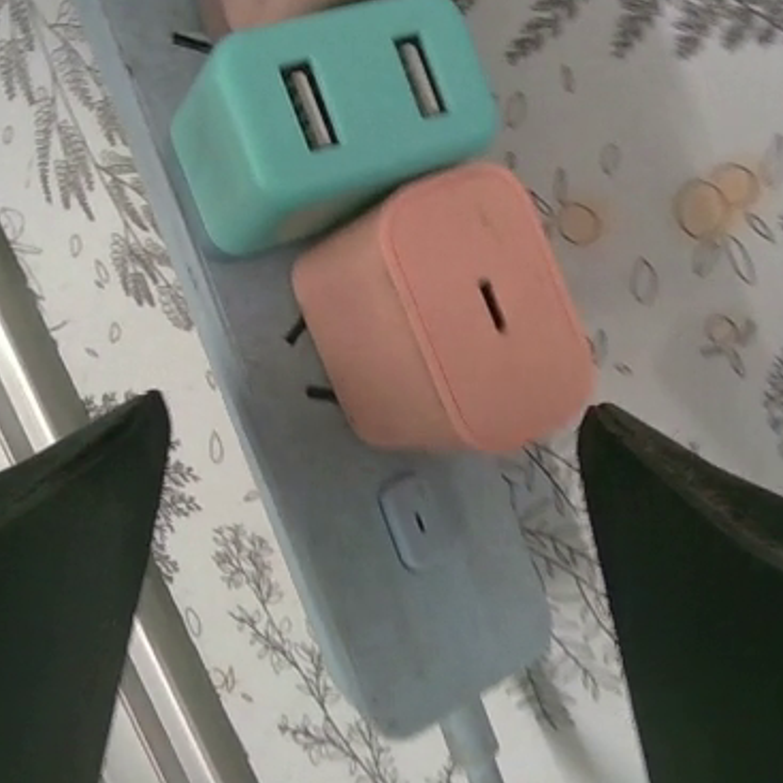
Width-wise, the pink plug comes in at 4.2 centimeters.
Looking at the pink plug and the grey socket strip, the camera sits closer to the pink plug.
